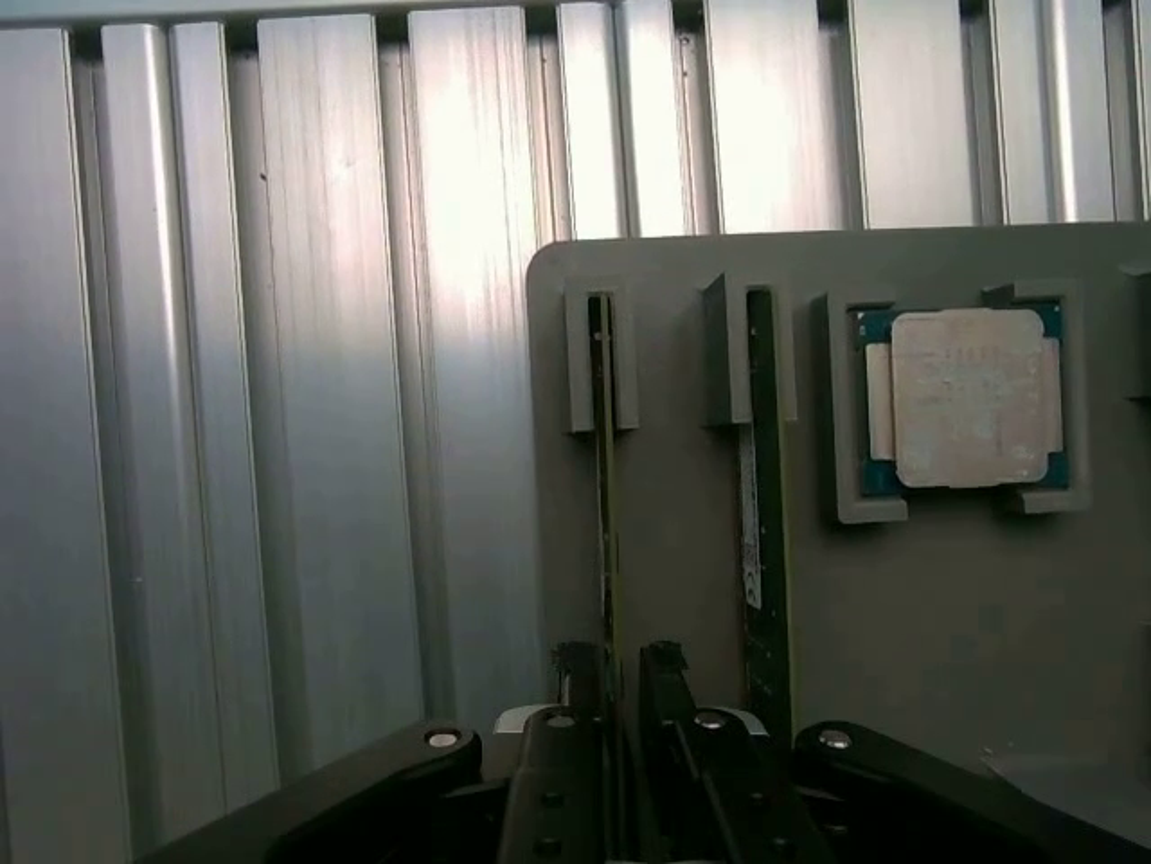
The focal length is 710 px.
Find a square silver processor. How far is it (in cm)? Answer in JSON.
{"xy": [966, 396], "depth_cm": 17.1}
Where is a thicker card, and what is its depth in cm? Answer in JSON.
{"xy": [768, 540], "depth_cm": 16.3}
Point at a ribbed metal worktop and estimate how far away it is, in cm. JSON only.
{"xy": [322, 396], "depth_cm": 18.7}
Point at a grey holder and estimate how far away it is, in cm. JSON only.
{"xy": [937, 612], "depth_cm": 18.4}
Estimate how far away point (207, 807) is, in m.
0.185
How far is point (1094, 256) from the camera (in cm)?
18.7
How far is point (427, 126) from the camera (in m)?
0.188
